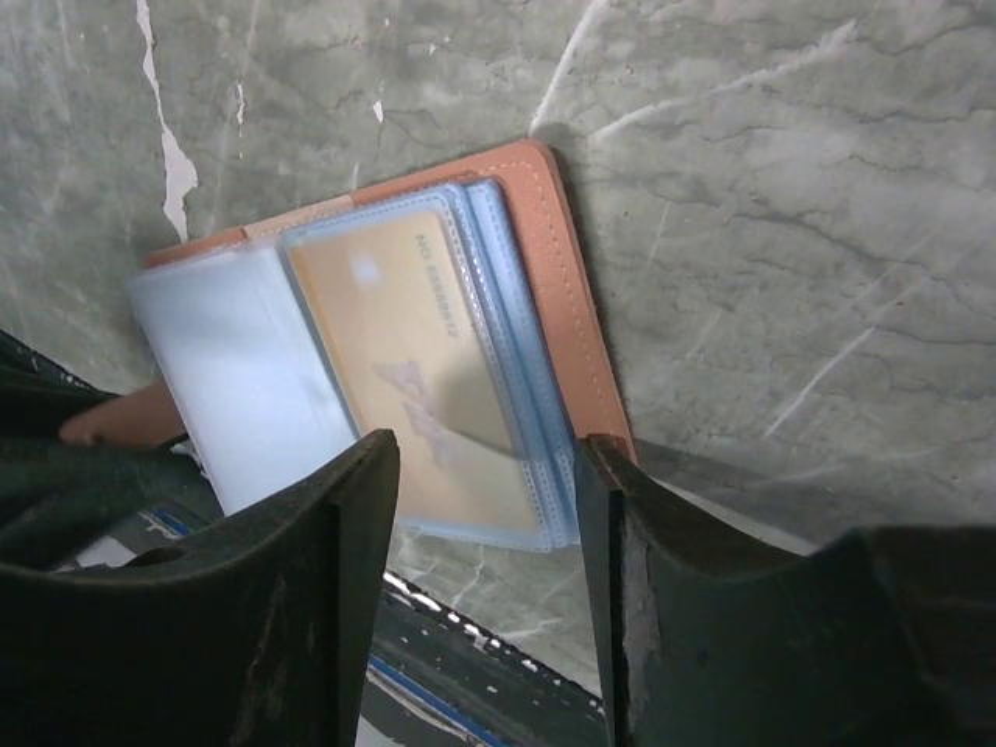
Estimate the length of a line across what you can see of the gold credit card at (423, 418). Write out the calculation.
True span ≈ 8.4 cm
Opposite edges: (361, 228), (458, 522)
Span in pixels = √((458 - 361)² + (522 - 228)²) = 310 px
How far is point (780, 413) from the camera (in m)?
0.13
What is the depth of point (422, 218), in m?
0.13
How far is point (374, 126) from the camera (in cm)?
14.5
